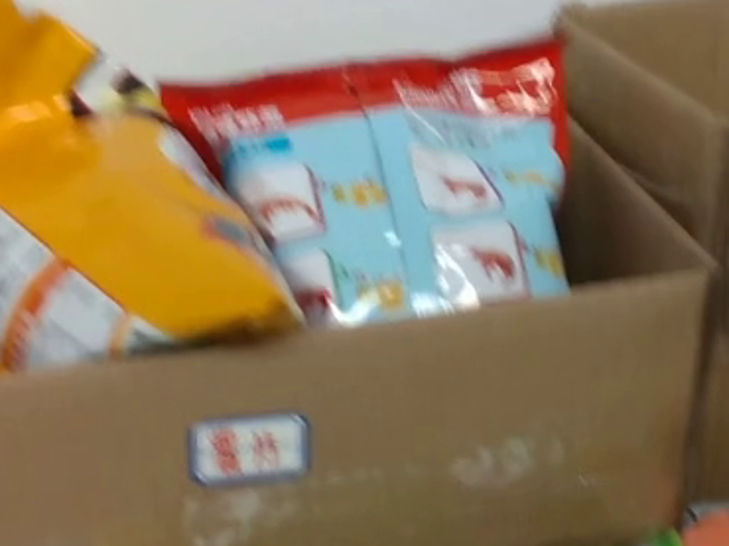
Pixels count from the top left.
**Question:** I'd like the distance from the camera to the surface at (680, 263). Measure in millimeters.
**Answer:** Estimated at 421 mm.

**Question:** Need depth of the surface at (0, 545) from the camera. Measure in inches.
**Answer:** It's 15.0 in away.

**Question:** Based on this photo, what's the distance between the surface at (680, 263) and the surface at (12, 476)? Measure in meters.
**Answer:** I'd say 0.236 m.

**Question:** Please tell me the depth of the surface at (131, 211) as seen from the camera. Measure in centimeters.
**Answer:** 38.0 cm from the camera.

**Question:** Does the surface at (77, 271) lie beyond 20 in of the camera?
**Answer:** Nope

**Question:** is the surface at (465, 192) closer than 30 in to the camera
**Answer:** Yep

